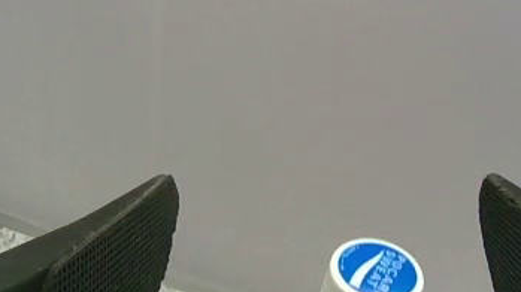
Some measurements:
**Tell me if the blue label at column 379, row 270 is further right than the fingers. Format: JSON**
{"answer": true}

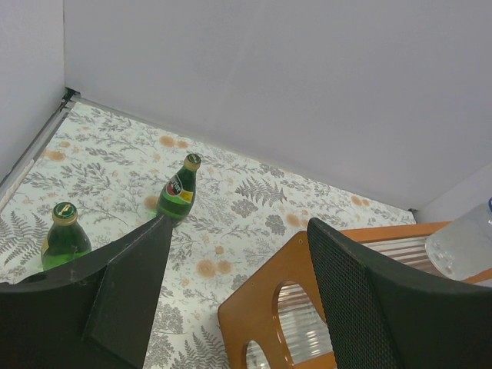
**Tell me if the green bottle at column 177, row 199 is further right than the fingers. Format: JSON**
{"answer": false}

